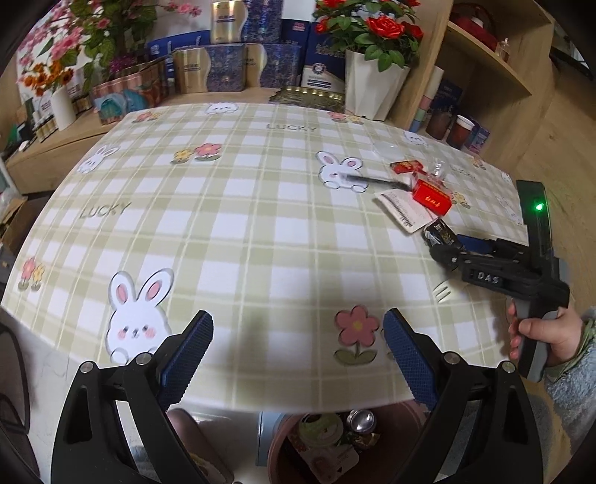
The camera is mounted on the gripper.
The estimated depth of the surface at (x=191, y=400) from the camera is 133 millimeters.
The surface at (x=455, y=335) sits 190 millimeters from the camera.
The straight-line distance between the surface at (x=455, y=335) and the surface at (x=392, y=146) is 351 millimeters.
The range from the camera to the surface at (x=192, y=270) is 198 millimeters.
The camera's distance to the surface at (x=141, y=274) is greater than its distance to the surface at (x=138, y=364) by 124 millimeters.
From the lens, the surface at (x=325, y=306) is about 197 millimeters away.
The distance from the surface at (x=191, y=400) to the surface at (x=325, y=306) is 140 millimeters.
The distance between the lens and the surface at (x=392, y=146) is 387 millimeters.
